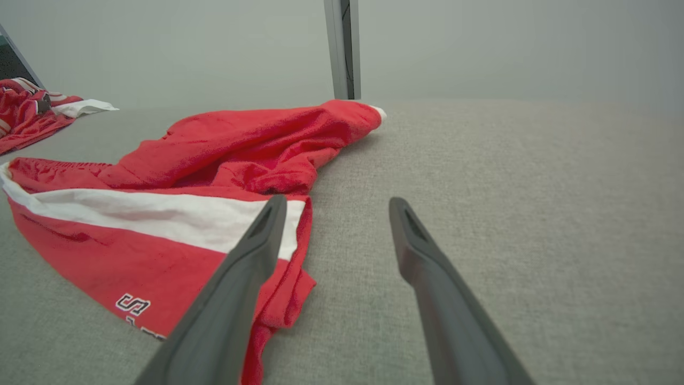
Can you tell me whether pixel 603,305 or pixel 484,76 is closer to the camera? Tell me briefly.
That's pixel 603,305.
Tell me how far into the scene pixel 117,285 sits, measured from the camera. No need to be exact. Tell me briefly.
It's roughly 15 cm from the lens.
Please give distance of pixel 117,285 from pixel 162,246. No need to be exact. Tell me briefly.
Roughly 3 cm in a straight line.
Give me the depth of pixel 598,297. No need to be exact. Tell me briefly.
Maybe 13 cm.
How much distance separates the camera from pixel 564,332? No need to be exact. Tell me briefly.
Somewhere near 12 cm.
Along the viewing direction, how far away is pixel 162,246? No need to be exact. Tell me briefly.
Roughly 16 cm.
